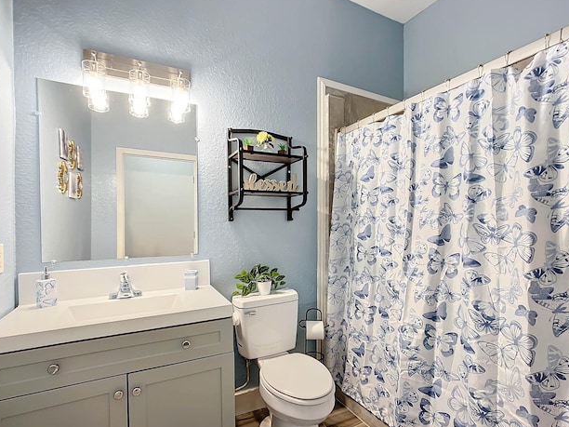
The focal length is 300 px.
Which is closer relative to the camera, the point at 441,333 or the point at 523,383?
the point at 523,383

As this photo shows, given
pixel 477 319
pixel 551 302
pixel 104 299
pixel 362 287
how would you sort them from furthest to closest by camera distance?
pixel 362 287, pixel 104 299, pixel 477 319, pixel 551 302

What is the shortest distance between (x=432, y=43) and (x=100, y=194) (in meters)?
2.62

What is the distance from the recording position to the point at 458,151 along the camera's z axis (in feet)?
4.45

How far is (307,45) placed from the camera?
2188 mm

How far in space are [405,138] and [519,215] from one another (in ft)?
2.14

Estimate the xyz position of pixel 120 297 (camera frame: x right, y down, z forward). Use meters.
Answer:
(-0.85, 0.43, 1.53)

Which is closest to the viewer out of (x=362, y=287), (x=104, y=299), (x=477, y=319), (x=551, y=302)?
(x=551, y=302)

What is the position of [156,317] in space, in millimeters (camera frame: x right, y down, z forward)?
(-537, 438, 1247)

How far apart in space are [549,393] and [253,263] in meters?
1.51

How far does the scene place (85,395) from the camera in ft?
3.75

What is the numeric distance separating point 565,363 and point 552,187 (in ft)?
2.02

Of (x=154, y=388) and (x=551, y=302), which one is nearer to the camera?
(x=551, y=302)

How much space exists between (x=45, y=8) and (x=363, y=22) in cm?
212

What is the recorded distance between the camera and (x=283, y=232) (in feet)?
6.86

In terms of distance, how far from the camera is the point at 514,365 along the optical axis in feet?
3.69

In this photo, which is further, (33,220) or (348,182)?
(348,182)

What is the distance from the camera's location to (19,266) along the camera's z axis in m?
1.41

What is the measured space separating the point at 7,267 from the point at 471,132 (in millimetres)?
2143

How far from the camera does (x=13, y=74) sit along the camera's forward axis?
1403 millimetres

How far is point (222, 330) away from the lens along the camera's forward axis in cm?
139

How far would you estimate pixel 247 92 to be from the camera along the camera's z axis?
6.46ft

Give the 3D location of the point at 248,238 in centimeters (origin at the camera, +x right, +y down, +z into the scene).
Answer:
(-24, 17, 197)
